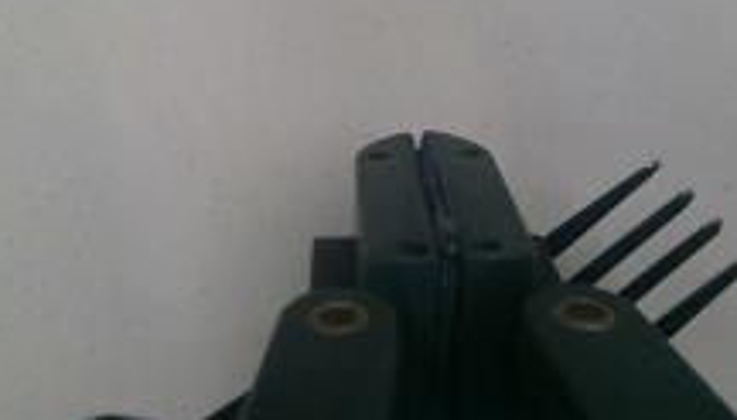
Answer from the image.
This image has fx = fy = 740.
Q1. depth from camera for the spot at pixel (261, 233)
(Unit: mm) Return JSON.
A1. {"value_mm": 112}

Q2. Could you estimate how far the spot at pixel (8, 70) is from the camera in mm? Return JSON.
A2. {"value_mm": 125}

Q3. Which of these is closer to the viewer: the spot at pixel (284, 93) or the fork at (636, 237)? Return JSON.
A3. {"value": "fork at (636, 237)"}

